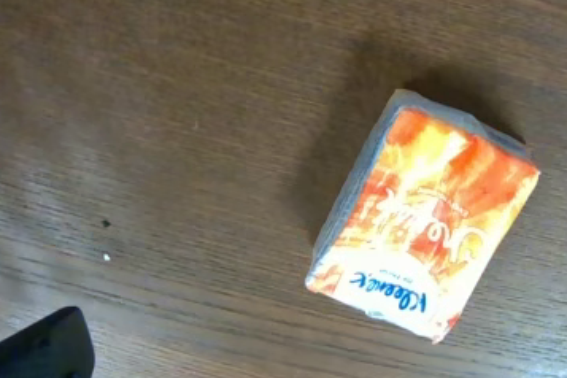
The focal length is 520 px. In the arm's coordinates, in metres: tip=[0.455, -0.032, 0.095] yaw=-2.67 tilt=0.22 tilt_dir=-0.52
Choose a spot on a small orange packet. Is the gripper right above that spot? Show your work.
Small orange packet: pixel (440, 181)
Going straight down, the gripper lands at: (375, 191)
Offset right in the image ≈ 0.021 m
Offset up in the image ≈ 0.004 m
Image right, in the arm's axes = (cos(yaw), sin(yaw)) = (cos(-2.67), sin(-2.67)) = (-0.891, -0.454)
Image up, in the arm's axes = (-sin(yaw), cos(yaw)) = (0.454, -0.891)
Move = offset right × image right + offset up × image up = 0.021 × (-0.891, -0.454) + 0.004 × (0.454, -0.891) = (-0.017, -0.013) m
New position = tip + move = (0.455, -0.032) + (-0.017, -0.013) = (0.438, -0.045) m
Distance to move = √((-0.017)² + (-0.013)²) = 0.021 m
Lined up (within 0.02 m)? 0.021 ≥ 0.02, so no
